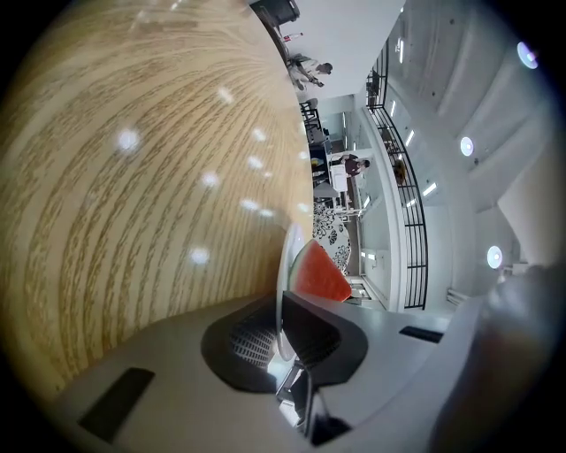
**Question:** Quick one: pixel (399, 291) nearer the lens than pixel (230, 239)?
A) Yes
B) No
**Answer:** B

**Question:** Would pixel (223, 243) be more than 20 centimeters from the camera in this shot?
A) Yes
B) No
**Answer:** B

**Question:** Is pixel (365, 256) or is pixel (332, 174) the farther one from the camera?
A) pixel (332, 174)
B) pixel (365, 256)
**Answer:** B

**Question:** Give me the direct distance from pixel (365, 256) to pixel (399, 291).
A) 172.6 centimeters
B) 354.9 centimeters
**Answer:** A

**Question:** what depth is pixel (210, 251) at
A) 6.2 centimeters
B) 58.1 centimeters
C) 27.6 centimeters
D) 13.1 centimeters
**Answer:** A

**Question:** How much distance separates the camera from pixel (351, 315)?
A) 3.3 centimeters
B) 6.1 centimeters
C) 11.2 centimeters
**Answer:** B

